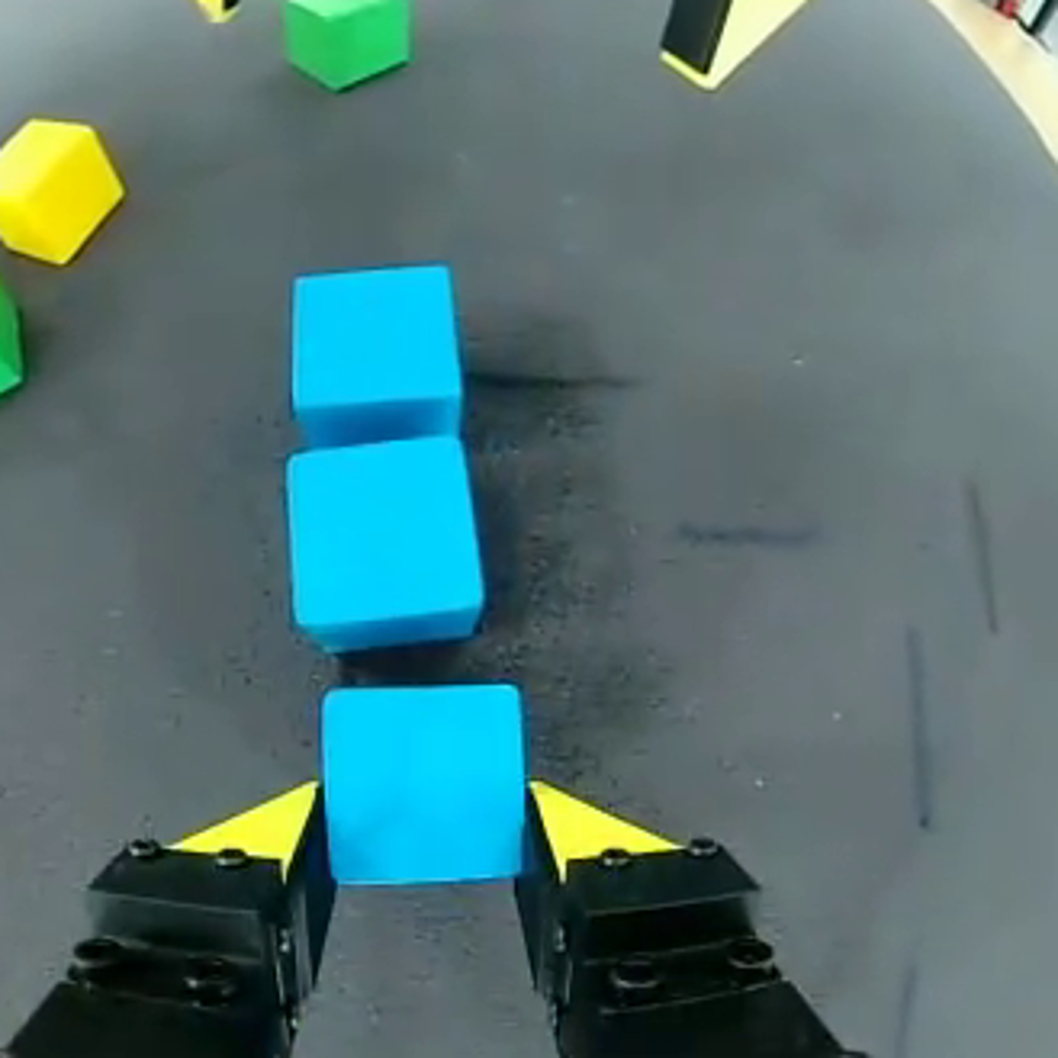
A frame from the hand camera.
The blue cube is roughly 3.0 cm across.
